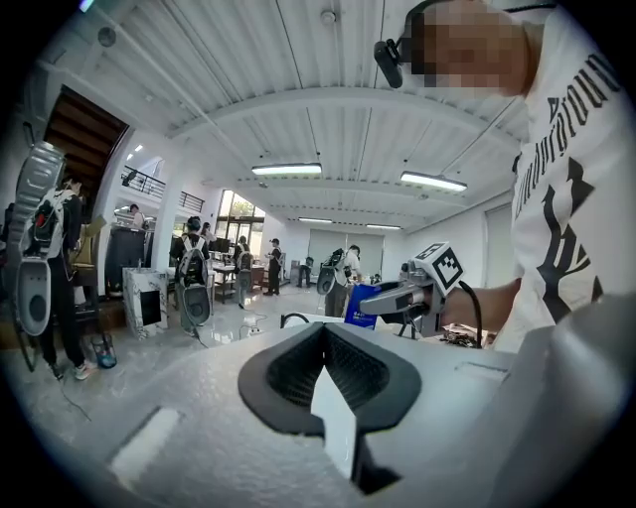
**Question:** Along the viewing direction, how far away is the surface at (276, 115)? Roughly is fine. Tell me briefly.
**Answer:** In camera coordinates, the surface at (276, 115) has a depth of 147 centimetres.

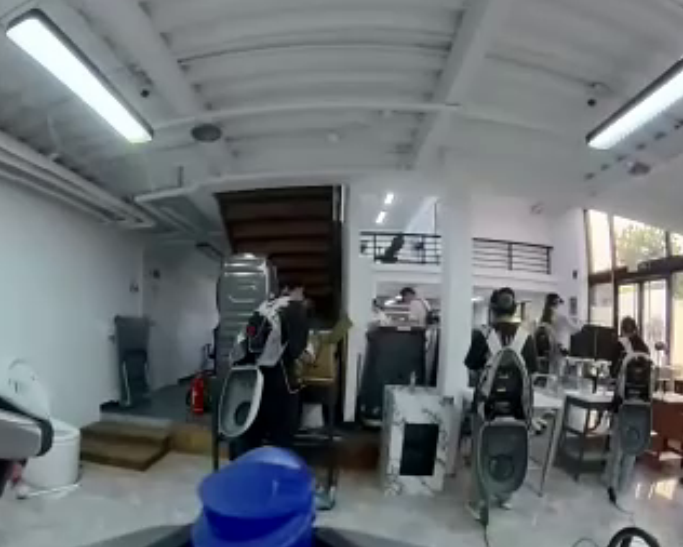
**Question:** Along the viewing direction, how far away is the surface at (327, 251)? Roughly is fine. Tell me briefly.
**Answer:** In camera coordinates, the surface at (327, 251) has a depth of 418 centimetres.

